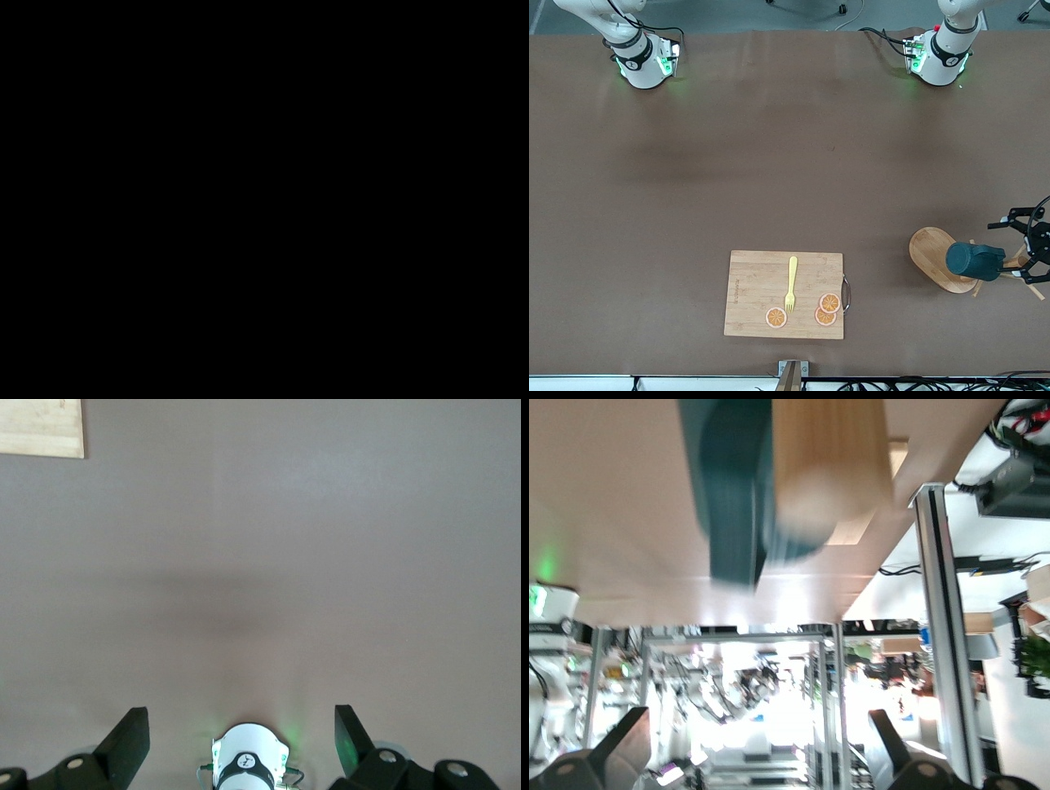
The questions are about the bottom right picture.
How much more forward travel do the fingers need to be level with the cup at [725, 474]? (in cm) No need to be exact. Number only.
5

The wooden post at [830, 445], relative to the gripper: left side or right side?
right

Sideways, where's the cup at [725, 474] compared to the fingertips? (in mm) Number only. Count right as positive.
-20

